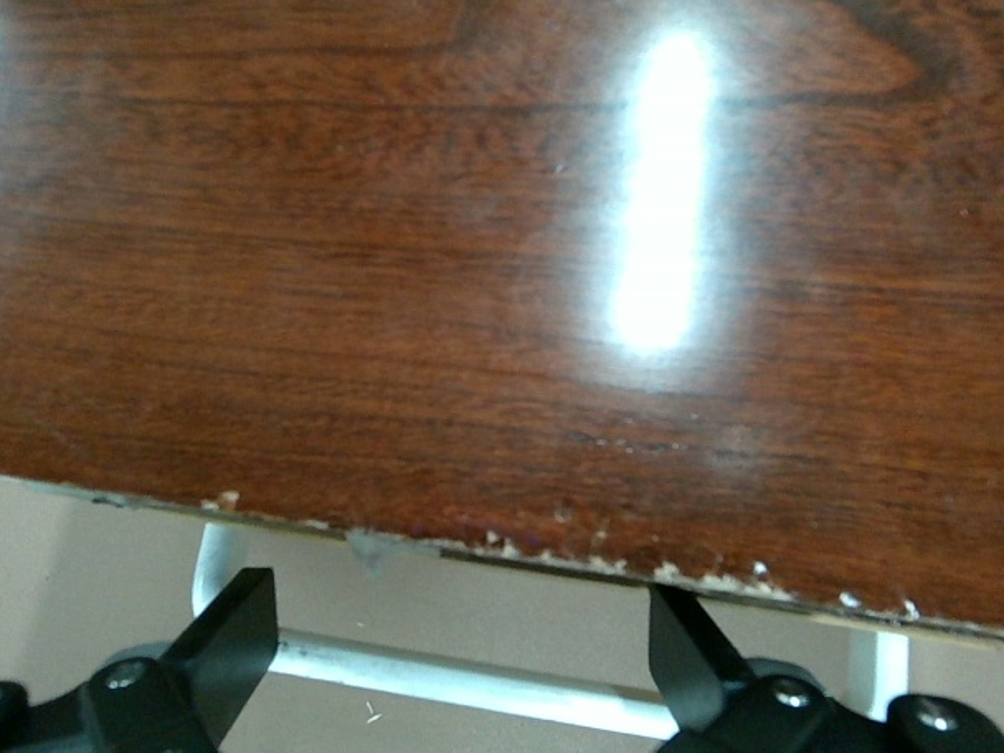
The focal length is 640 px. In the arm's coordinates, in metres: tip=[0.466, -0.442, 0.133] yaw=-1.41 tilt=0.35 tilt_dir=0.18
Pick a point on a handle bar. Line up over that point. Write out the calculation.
Handle bar: pixel (466, 677)
Going straight down, the gripper lands at: (486, 575)
Gap right in the image ≈ 0.000 m
Gap up in the image ≈ -0.020 m
Image right, in the arm's axes = (cos(yaw), sin(yaw)) = (cos(-1.41), sin(-1.41)) = (0.160, -0.987)
Image up, in the arm's axes = (-sin(yaw), cos(yaw)) = (0.987, 0.160)
Move = gap right × image right + gap up × image up = 0.000 × (0.160, -0.987) + (-0.020) × (0.987, 0.160) = (-0.020, -0.003) m
New position = tip + move = (0.466, -0.442) + (-0.020, -0.003) = (0.446, -0.445) m
Distance to move = √((-0.020)² + (-0.003)²) = 0.02022 m
Lined up to begin with (within 0.02 m)? 0.02022 ≥ 0.02, so no
